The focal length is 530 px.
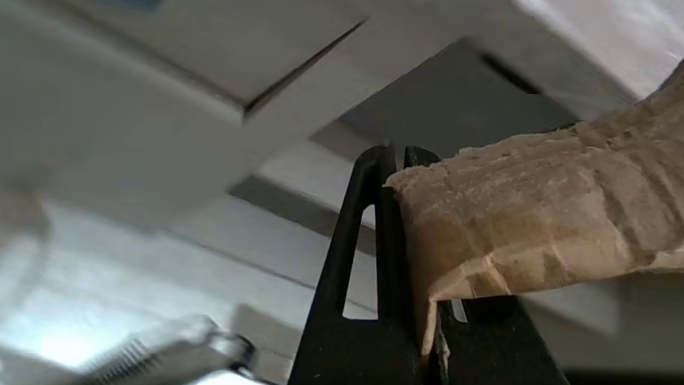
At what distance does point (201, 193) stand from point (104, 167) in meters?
0.129

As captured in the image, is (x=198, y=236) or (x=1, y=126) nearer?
(x=1, y=126)

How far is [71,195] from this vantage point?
2.675 feet

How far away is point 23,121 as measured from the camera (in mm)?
597

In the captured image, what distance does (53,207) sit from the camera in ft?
2.811

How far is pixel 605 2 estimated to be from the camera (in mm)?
241

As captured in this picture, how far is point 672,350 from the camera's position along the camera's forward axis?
833 mm

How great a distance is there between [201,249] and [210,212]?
0.242 feet

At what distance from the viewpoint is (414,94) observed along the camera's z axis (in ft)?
1.805

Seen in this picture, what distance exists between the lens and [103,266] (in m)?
0.878

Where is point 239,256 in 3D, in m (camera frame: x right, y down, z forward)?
(-0.194, 0.120, 0.995)

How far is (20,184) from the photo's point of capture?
2.715 feet

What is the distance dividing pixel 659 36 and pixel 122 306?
0.860 metres

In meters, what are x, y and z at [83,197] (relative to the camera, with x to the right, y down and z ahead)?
(-0.396, 0.007, 0.808)

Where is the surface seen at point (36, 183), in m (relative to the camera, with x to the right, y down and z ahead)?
(-0.470, -0.014, 0.808)

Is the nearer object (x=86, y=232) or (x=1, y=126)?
(x=1, y=126)

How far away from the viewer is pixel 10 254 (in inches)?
32.01

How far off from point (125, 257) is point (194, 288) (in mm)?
132

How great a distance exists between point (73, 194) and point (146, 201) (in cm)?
14.2

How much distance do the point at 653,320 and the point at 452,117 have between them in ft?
1.947
